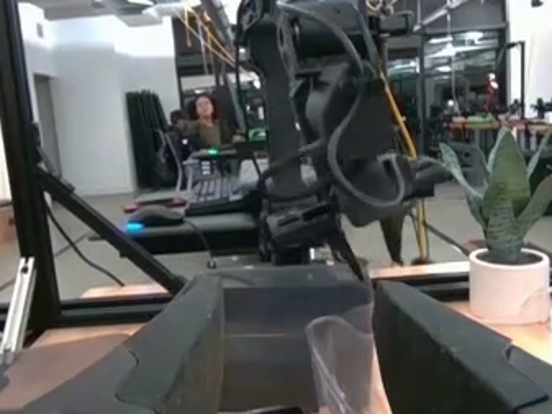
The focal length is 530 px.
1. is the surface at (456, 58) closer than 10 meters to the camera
yes
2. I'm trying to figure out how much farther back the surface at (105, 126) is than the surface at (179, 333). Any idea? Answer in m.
4.659 meters
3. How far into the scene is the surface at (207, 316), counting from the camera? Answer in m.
0.085 meters
